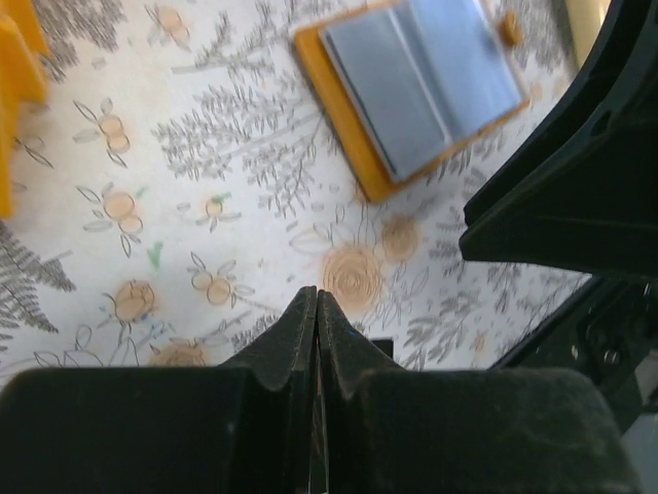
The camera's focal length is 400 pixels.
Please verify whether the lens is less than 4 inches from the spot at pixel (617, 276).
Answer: No.
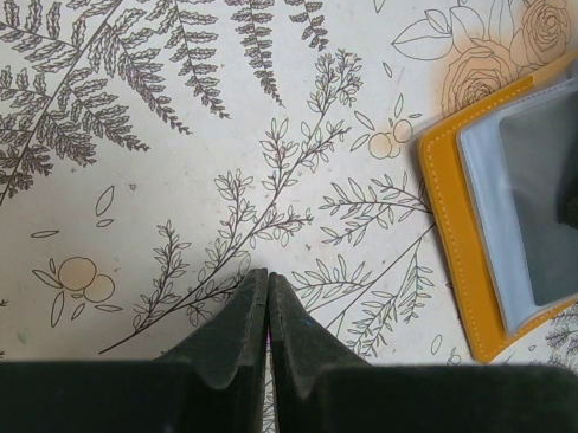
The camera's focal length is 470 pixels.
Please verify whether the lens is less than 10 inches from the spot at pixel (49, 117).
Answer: Yes.
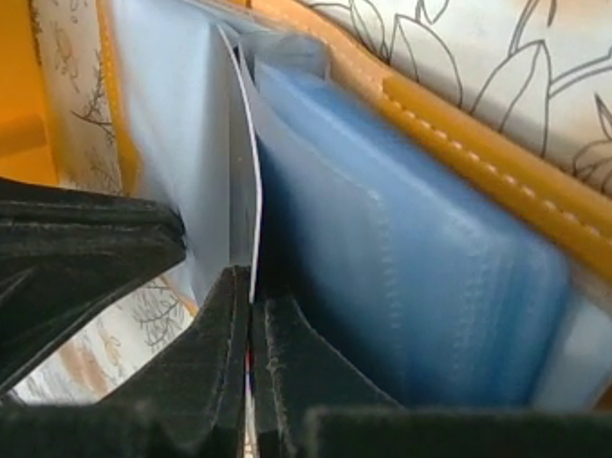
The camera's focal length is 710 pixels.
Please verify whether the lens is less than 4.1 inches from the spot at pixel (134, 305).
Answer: No.
